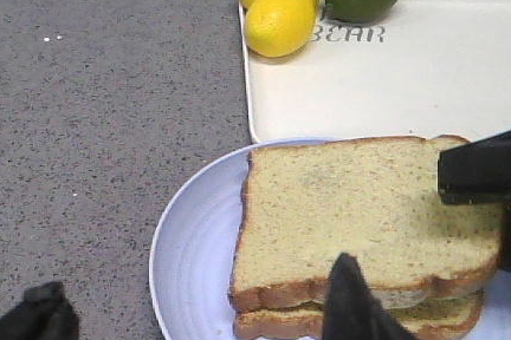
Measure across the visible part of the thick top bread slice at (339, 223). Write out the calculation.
True size ≈ 13.9 cm
Edge pixels: (240, 226), (502, 219)
Size in pixels = √((502 − 240)² + (226 − 219)²) = 262 px
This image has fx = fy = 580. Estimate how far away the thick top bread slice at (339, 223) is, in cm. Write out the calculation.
Depth = focal length × true size ÷ size in pixels = 580 × 13.9 ÷ 262 = 30.8 cm
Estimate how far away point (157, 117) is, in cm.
47.2
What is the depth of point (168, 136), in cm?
45.6
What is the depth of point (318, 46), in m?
0.55
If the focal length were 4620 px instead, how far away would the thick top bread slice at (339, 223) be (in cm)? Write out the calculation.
Depth = focal length × true size ÷ size in pixels = 4620 × 13.9 ÷ 262 = 245.1 cm
